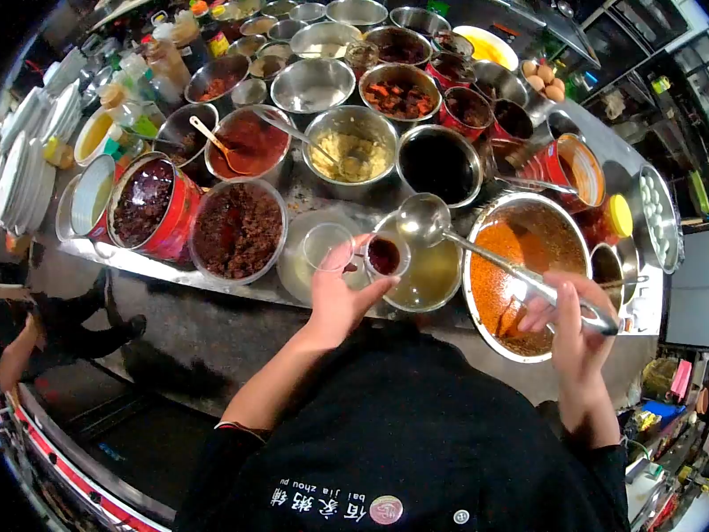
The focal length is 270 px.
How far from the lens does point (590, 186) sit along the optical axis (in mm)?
414

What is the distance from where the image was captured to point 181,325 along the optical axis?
1.32 meters

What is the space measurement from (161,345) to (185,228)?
142.1 cm

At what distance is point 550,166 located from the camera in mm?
399

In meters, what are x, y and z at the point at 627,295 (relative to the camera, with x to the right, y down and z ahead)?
(0.861, 0.091, 0.530)

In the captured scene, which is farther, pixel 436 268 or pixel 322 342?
pixel 436 268

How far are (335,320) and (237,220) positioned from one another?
233mm

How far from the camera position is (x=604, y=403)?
16.6cm

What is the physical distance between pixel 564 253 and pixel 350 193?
0.46 metres

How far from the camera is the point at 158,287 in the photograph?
1.29 metres

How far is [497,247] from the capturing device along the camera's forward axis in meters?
0.48

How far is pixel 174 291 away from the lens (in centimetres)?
130.8

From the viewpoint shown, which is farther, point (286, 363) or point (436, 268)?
point (436, 268)

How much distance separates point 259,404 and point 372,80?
1.967ft

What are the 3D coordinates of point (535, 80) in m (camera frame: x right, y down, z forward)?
(0.452, -0.487, 0.462)

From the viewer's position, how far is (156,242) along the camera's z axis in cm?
34.3

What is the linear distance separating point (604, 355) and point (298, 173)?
55.9 cm

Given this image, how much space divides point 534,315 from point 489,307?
281mm

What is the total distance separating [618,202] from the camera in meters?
0.36

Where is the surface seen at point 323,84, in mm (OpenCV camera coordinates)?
(-69, -364, 458)
